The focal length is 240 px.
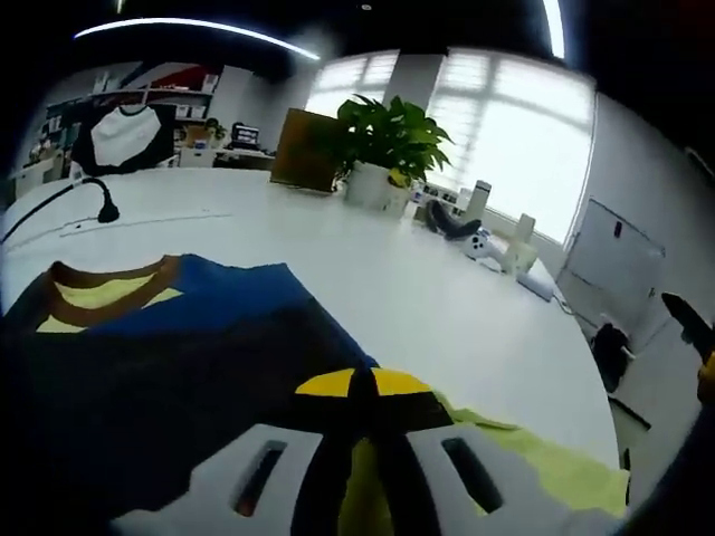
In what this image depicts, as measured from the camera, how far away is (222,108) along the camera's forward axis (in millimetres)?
3152

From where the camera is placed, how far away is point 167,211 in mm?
245

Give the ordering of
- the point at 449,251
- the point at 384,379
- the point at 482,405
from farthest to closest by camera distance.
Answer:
the point at 449,251 → the point at 482,405 → the point at 384,379

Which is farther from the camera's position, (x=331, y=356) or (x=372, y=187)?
(x=372, y=187)

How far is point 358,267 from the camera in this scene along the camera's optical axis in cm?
27.0

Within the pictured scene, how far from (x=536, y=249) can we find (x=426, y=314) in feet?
6.515

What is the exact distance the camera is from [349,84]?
2.703 meters

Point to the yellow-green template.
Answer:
(574, 478)

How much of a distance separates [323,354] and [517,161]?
226.5 centimetres

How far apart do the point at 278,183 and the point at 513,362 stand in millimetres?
723

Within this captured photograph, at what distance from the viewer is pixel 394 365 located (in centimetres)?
14.5

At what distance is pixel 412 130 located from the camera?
1.798 ft

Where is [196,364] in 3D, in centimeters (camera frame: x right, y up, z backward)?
(-8.5, -5.0, -8.7)

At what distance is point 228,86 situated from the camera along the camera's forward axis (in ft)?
9.771

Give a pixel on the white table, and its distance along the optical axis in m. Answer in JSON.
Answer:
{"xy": [446, 302], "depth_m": 0.257}

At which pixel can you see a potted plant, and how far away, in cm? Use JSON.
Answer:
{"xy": [385, 151], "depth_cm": 62.1}

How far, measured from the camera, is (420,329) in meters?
0.192

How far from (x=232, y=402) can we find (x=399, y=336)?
12.8 centimetres

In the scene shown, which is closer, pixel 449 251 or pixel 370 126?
pixel 449 251

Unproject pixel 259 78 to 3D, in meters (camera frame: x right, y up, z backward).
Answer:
(-2.237, 3.938, -3.401)

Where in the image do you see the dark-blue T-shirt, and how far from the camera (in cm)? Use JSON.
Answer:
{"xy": [190, 359], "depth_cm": 8.8}
